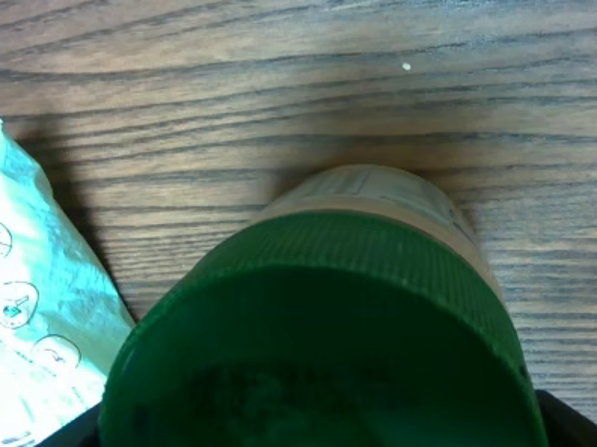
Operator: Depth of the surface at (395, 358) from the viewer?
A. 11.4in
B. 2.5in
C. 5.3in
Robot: B
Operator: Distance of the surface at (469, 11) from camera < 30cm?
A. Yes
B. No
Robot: A
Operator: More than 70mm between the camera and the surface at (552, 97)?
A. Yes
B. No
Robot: A
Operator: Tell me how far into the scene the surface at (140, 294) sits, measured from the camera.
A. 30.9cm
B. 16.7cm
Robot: B
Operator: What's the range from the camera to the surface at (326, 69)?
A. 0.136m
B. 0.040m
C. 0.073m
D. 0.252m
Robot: A
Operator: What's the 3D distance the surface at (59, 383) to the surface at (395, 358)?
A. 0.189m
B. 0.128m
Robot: B
